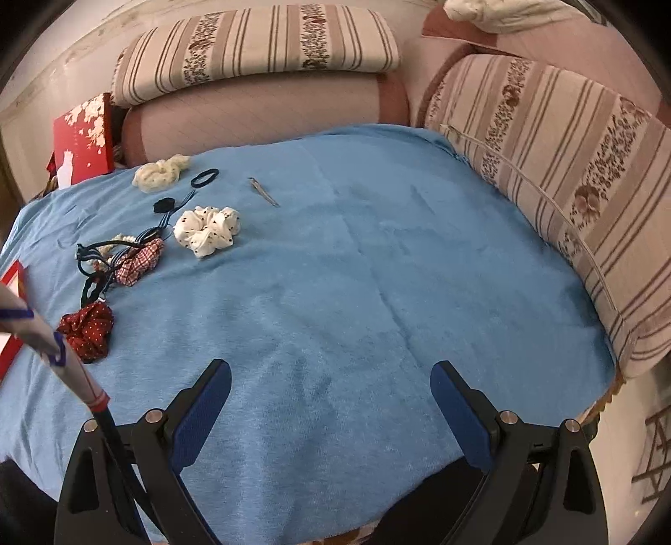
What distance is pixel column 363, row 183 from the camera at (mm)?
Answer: 378 mm.
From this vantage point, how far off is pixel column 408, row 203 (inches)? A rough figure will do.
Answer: 14 in.
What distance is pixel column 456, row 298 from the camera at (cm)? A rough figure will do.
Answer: 25 cm.
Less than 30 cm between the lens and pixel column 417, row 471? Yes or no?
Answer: Yes.
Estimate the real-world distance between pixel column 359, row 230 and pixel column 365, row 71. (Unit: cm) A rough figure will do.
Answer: 49 cm.
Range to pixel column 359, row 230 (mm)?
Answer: 307 mm.
